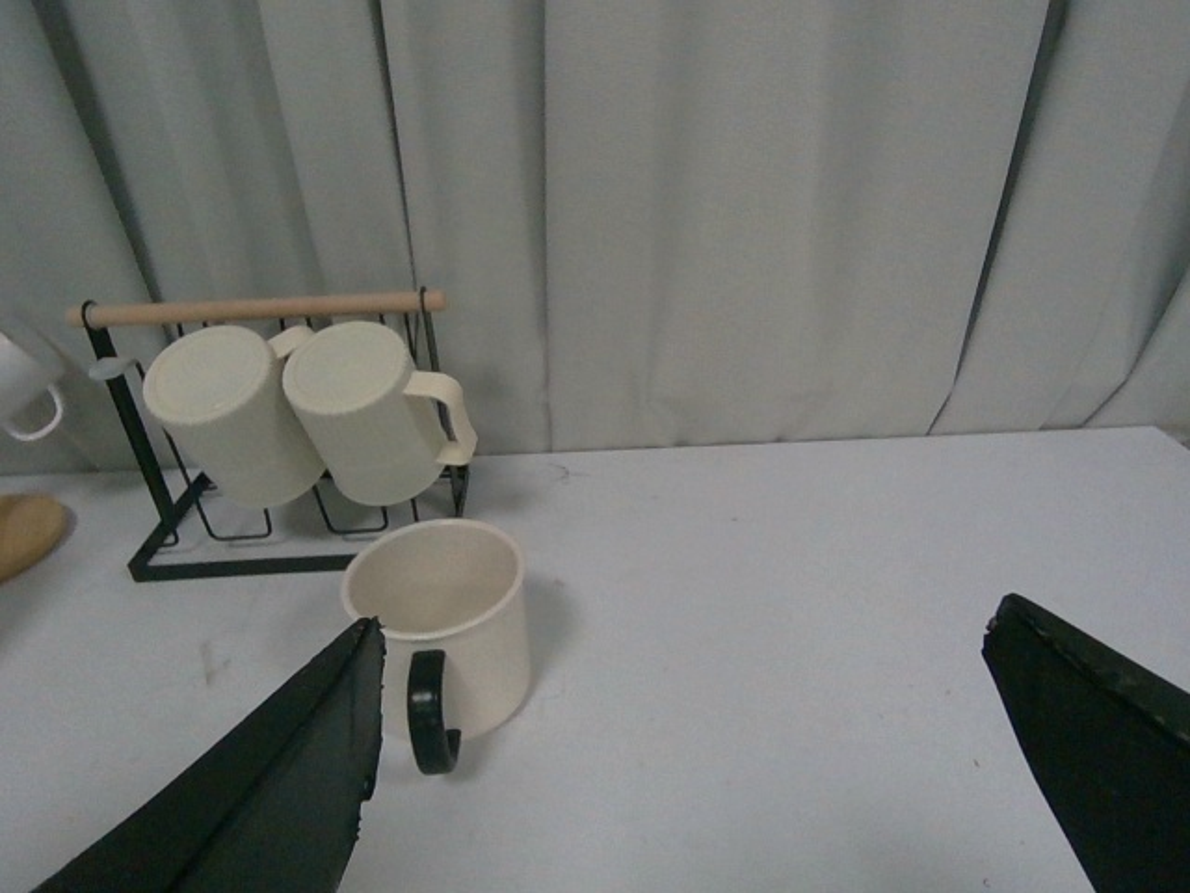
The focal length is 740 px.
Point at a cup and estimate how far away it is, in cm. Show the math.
Location: (439, 585)
Edge pixels: (414, 524), (483, 732)
Size in pixels = sqrt((483 - 414)^2 + (732 - 524)^2) = 219 px
Actual size: about 11.9 cm
Distance from the camera = focal length * actual size / size in pixels = 740 * 11.9 / 219 = 40.2 cm
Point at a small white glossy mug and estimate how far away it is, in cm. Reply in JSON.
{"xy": [357, 391], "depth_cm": 42.4}
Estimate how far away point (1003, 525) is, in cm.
55.1
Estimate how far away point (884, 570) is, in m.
0.51
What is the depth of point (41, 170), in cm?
48.1
